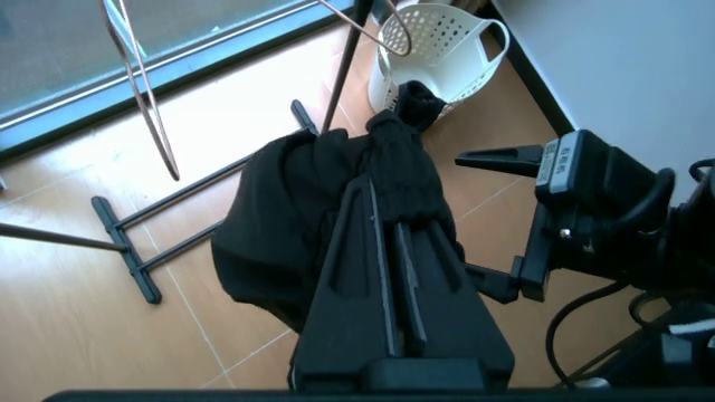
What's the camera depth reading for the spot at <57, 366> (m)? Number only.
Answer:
1.11
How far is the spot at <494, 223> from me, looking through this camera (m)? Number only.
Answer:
1.50
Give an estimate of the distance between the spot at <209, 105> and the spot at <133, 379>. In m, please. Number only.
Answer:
0.95
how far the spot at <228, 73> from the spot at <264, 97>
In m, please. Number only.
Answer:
0.16
